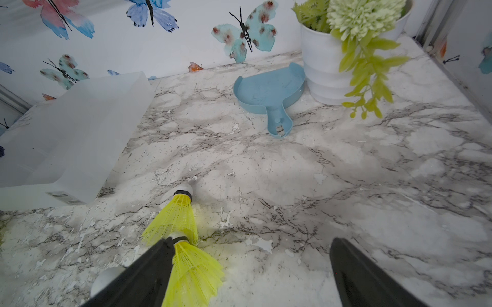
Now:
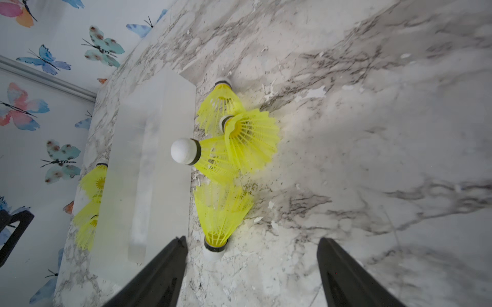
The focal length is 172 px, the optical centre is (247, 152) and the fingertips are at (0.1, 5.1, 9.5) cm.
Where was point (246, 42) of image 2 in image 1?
[218, 156]
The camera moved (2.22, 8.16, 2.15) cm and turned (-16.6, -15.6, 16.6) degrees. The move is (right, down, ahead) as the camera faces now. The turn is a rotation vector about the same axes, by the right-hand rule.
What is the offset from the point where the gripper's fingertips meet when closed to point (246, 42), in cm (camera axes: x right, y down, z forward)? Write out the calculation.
Same point in image 1: (218, 156)
Lens distortion: small, but non-square pixels can throw off triangulation
Depth ≈ 25.7 cm
Right of the camera ≈ -0.2 cm
Down from the camera ≈ -15.4 cm
From the fingertips = (right, down, depth) − fingertips = (-0.2, -15.4, 25.7) − (0.1, 5.1, 9.5) = (-0.3, -20.5, 16.2) cm
Would closing now pinch that exact spot? no
